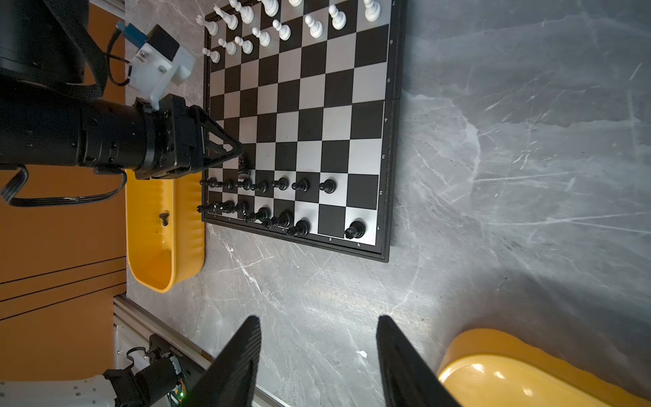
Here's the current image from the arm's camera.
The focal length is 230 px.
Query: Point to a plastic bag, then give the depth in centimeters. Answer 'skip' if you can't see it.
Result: skip
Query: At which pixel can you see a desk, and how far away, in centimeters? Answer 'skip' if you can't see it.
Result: <493, 176>, 21.2 cm
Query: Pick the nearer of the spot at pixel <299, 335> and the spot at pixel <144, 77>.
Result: spot at pixel <144, 77>
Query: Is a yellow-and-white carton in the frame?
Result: no
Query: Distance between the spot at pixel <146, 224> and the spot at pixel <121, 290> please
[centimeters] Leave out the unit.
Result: 35.0
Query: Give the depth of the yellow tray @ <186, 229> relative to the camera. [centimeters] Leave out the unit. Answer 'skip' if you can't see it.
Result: 38.5
